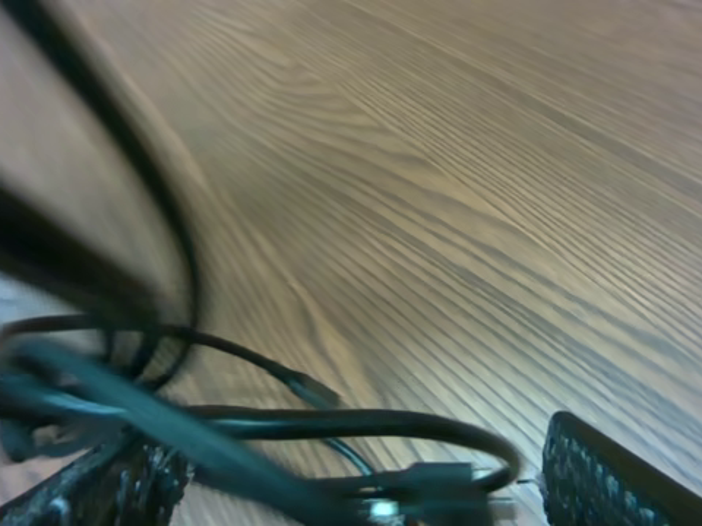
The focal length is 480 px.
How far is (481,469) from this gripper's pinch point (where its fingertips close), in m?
0.144

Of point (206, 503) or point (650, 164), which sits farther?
point (650, 164)

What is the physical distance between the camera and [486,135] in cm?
32.6

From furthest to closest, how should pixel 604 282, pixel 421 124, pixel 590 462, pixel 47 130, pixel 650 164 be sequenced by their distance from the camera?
pixel 47 130 → pixel 421 124 → pixel 650 164 → pixel 604 282 → pixel 590 462

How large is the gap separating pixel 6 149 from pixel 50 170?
0.082m

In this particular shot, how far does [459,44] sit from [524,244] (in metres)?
0.207

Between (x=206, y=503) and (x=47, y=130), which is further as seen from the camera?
(x=47, y=130)

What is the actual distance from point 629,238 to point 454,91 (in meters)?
0.174

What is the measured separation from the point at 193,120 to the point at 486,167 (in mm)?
260

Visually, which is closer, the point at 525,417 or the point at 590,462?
the point at 590,462

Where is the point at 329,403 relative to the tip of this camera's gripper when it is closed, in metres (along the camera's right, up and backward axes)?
(-0.015, -0.040, -0.155)

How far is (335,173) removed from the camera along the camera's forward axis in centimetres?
34.1

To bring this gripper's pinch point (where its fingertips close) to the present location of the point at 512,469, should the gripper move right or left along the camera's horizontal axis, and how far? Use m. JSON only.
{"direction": "right", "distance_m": 0.069}

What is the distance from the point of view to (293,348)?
27.3cm

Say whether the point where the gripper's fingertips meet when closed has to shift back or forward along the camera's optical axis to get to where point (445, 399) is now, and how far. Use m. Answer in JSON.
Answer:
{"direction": "forward", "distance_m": 0.141}

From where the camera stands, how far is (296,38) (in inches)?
17.92

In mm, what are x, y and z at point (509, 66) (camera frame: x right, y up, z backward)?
(123, 152, -360)

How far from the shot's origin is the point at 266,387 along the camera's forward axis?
0.865 ft

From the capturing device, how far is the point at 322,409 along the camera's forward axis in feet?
0.798

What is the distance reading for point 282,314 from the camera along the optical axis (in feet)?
0.943

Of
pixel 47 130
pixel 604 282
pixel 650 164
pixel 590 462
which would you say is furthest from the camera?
pixel 47 130

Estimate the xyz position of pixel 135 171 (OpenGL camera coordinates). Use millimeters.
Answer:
(-178, 76, -401)

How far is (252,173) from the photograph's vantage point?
36.4cm

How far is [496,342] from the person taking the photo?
0.244 metres

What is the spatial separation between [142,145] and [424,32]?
10.43 inches

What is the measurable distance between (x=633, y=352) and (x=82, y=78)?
568mm

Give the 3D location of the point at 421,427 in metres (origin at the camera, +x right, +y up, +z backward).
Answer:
(0.034, -0.079, -0.227)
